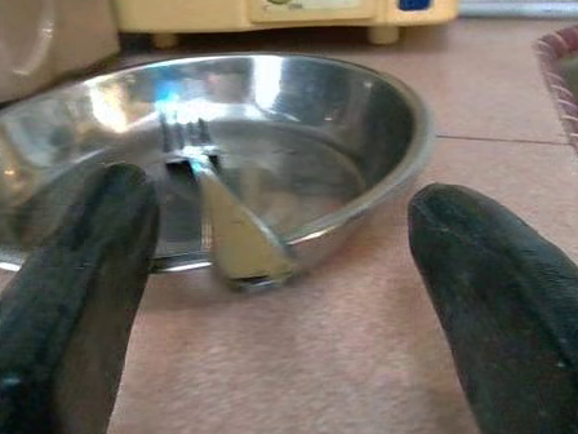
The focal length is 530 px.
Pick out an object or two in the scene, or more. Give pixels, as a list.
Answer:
- fork [210, 186]

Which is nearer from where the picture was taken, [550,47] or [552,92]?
[552,92]

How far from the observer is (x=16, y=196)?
0.179 m

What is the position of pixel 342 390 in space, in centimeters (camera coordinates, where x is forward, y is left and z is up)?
(12.1, -1.2, -3.9)

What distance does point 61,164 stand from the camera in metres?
0.202

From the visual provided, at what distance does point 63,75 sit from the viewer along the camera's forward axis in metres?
0.292

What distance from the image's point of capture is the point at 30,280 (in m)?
0.065

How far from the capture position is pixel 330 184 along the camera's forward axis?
0.189m

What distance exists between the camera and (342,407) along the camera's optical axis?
0.118m

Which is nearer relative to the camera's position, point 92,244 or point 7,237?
point 92,244

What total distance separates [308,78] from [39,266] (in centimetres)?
17.5

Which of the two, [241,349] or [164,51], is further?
[164,51]

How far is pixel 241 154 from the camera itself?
217mm

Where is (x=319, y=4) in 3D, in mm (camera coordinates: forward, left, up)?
(301, -18, 126)

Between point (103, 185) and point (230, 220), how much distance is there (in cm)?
3.0

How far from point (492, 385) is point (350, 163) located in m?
0.124

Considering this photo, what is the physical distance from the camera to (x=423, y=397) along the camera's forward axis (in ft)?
0.388

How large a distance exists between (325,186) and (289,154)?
0.100ft
